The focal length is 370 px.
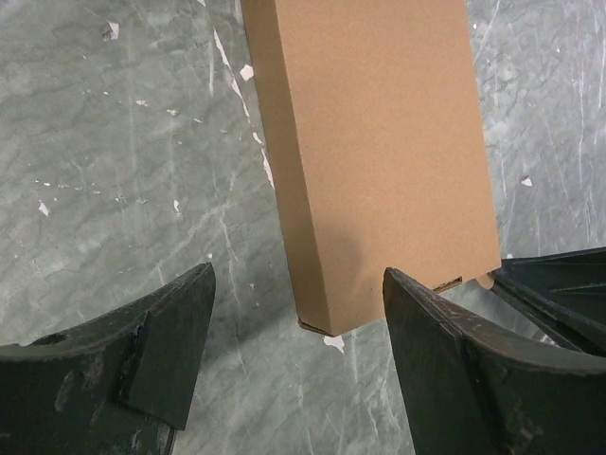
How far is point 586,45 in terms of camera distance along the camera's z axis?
0.383 meters

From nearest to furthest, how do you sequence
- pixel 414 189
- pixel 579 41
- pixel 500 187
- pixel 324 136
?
pixel 324 136
pixel 414 189
pixel 500 187
pixel 579 41

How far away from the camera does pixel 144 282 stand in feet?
0.493

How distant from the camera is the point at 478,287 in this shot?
269 millimetres

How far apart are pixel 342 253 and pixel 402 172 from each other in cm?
5.4

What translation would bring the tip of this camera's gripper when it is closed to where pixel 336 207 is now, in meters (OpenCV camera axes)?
(0.014, -0.029, 0.015)

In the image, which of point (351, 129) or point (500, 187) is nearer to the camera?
point (351, 129)

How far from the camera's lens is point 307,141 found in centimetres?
15.8

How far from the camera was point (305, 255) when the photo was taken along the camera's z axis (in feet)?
0.555

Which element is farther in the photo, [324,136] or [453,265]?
[453,265]

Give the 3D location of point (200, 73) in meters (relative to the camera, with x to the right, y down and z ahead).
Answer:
(-0.046, -0.070, 0.165)

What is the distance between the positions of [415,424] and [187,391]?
71 millimetres

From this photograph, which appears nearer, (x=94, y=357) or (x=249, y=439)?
(x=94, y=357)

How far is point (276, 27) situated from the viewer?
154 millimetres

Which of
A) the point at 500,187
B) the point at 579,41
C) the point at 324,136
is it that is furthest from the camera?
the point at 579,41

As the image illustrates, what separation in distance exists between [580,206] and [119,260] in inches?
16.23

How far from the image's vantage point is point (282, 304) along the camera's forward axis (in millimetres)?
184

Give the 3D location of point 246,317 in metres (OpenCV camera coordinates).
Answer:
(-0.026, 0.041, 0.173)

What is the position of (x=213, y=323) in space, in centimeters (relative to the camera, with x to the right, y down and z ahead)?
(-3.9, 4.2, 16.5)

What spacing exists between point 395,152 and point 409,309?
0.094 metres

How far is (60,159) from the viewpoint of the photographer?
136 mm

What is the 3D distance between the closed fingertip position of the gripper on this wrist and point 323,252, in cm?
1.7

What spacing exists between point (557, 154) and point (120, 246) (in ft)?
1.227

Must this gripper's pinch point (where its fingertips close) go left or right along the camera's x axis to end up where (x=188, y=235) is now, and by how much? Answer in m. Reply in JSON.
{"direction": "left", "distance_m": 0.050}

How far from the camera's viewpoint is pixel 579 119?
36.8cm

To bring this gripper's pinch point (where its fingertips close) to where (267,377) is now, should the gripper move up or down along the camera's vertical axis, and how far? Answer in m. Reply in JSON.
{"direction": "down", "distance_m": 0.052}
